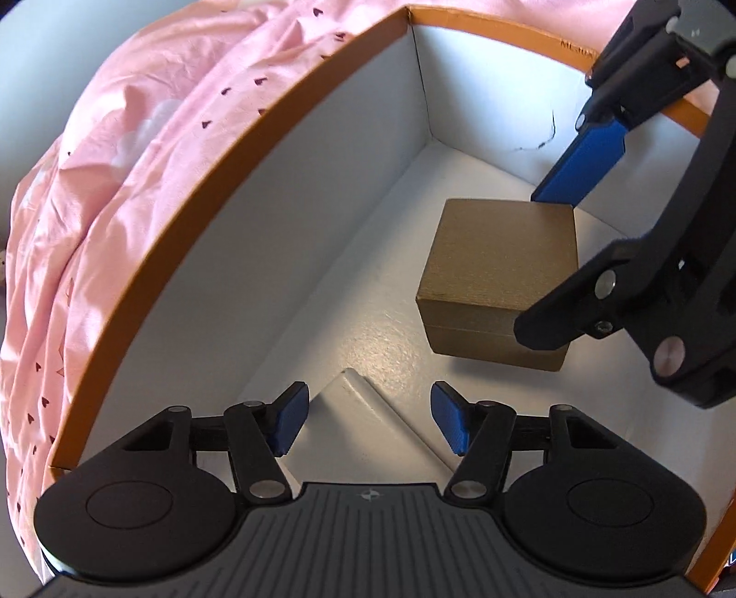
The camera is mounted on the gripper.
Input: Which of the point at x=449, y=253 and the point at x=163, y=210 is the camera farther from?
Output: the point at x=163, y=210
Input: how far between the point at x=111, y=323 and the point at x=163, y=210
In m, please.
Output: ~0.156 m
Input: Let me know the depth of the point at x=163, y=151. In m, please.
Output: ~0.330 m
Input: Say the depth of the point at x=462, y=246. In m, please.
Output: ~0.124 m
